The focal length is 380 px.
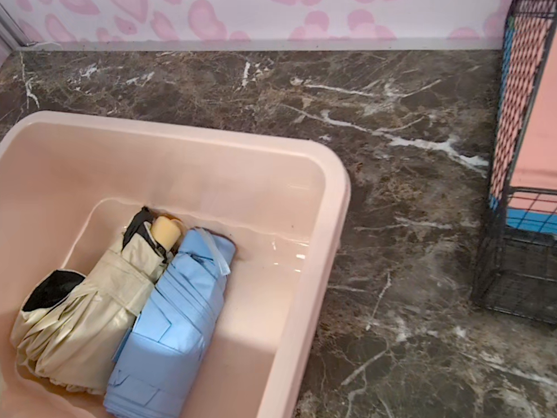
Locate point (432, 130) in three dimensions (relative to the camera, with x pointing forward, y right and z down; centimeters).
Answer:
(40.3, 15.3, -7.2)

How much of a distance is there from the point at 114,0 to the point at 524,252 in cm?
60.0

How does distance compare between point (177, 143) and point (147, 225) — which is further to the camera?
point (147, 225)

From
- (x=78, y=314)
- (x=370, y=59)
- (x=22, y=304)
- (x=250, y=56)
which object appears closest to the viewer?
(x=78, y=314)

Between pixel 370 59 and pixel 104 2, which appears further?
pixel 104 2

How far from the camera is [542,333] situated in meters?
0.294

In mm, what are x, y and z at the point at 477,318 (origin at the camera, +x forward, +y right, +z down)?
(307, 157, 82)

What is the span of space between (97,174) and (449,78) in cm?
37.3

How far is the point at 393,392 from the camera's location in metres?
0.292

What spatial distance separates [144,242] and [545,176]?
0.351 metres

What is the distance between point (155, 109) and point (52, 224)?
22.5 cm

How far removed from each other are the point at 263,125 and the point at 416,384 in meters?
0.301

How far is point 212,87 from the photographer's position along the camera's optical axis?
1.669 feet

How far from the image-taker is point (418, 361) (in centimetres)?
30.0

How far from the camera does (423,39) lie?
482 millimetres

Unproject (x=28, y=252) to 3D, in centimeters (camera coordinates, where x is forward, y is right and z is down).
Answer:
(32.1, -22.5, 3.7)

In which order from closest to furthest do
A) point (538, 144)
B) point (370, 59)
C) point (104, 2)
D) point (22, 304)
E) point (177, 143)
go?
1. point (177, 143)
2. point (22, 304)
3. point (538, 144)
4. point (370, 59)
5. point (104, 2)

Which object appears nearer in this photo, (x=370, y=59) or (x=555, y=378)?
(x=555, y=378)

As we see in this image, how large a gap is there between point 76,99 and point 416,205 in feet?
1.645

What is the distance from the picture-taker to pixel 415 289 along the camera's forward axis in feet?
1.077

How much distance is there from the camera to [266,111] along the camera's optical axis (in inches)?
18.39

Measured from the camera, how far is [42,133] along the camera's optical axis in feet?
1.046

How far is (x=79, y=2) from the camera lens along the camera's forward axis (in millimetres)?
590
